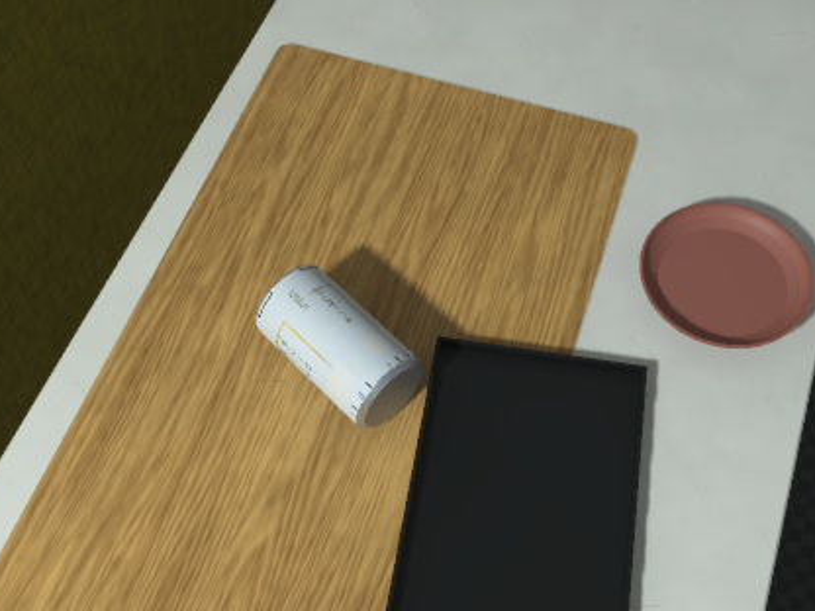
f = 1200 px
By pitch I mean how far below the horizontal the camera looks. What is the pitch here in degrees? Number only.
59
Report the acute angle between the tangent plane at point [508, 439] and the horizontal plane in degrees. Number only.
0
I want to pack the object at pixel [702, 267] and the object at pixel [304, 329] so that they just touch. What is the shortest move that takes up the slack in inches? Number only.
7.6
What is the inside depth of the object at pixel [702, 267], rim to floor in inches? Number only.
0.6
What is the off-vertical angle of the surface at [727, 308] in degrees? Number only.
90
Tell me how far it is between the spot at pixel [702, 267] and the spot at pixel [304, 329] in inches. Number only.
13.1
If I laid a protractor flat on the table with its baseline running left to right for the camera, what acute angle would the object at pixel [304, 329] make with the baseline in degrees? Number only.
46
